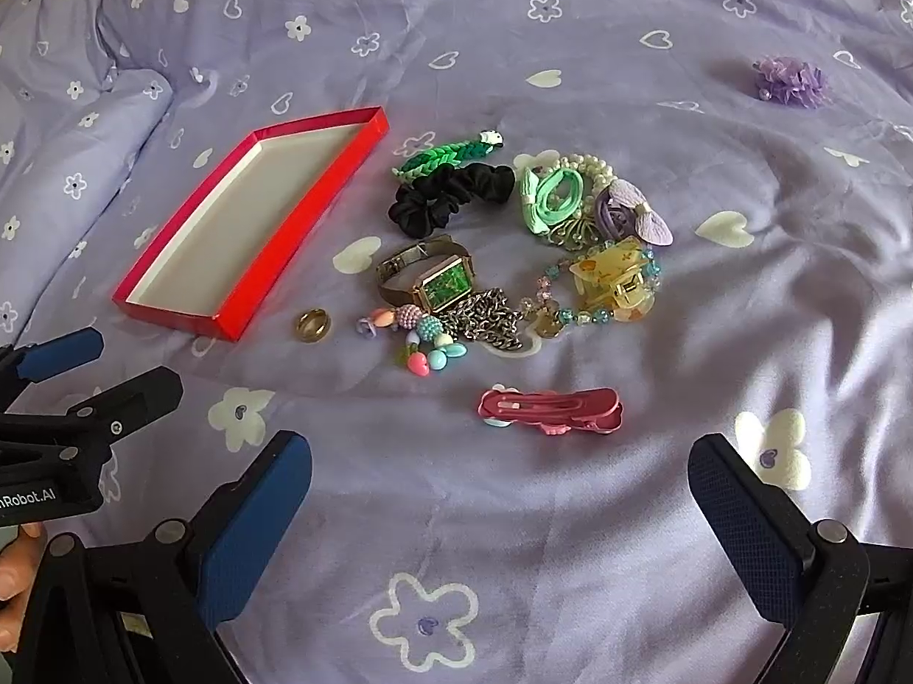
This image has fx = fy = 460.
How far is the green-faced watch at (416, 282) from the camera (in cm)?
27.0
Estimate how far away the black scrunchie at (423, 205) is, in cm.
32.2
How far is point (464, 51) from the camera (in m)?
0.48
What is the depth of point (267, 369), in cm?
24.9
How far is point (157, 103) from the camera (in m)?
0.62
